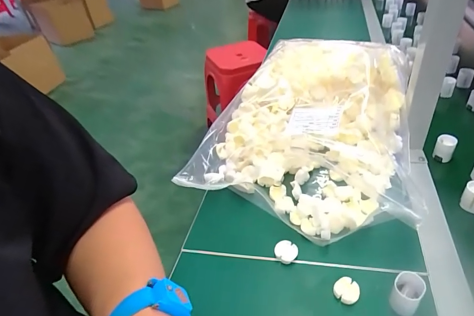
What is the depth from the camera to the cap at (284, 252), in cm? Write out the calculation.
Edges: (286, 239), (286, 264)
Actual size across the line of sight ≈ 3.0 cm
Apparent size = 264 - 239 = 25 px
Focal length ≈ 320 px
Distance from the camera = focal length · actual size / apparent size = 320 · 3.0 / 25 = 38.4 cm
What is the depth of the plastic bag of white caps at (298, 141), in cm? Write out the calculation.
Edges: (172, 179), (412, 179)
Actual size across the line of sight ≈ 38.9 cm
Apparent size = 412 - 172 = 240 px
Distance from the camera = focal length · actual size / apparent size = 320 · 38.9 / 240 = 51.9 cm
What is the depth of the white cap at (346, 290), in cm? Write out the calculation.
Edges: (346, 276), (346, 304)
Actual size across the line of sight ≈ 3.1 cm
Apparent size = 304 - 276 = 28 px
Distance from the camera = focal length · actual size / apparent size = 320 · 3.1 / 28 = 35.4 cm
